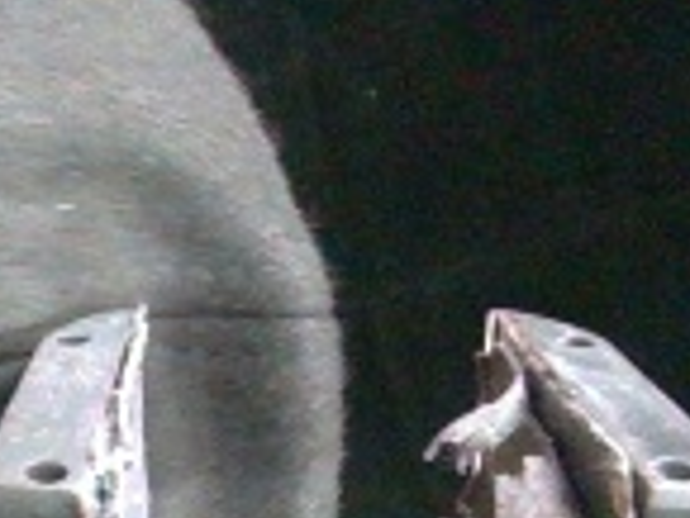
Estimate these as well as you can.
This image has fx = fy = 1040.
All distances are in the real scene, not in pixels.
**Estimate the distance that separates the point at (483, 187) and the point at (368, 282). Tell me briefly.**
Looks like 0.19 m.

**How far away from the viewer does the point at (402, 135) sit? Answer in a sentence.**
It's about 1.25 m away.

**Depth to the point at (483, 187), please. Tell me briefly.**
1.21 m or so.

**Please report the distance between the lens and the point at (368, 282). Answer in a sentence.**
It's roughly 1.30 m from the lens.

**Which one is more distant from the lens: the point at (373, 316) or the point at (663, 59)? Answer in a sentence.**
The point at (373, 316) is further.

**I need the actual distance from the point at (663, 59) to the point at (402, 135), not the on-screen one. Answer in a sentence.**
It's about 0.30 m.

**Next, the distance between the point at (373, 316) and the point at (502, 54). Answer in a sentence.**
My estimate is 0.35 m.

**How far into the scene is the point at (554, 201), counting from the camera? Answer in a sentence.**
It's roughly 1.17 m from the lens.

